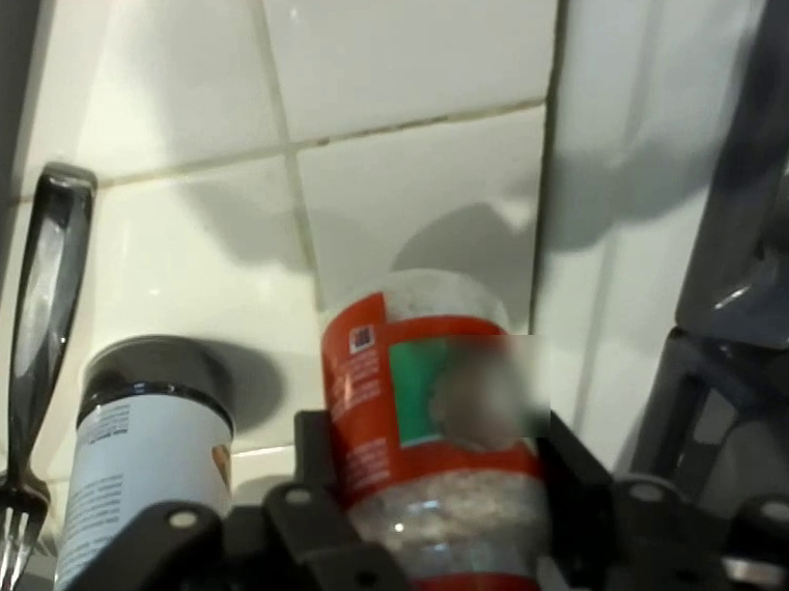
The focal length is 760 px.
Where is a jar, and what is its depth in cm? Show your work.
Position in the image: (156, 399)
Edges: (74, 459), (228, 482)
Size in the image = √((228 − 74)² + (482 − 459)²) = 156 px
Real size ≈ 4.1 cm
Distance from the camera = focal length × real size / size in the image = 760 × 4.1 / 156 = 20.0 cm
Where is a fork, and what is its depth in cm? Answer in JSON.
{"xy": [8, 503], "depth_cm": 25.9}
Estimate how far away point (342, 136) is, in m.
0.174
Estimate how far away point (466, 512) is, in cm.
13.1
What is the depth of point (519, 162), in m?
0.182
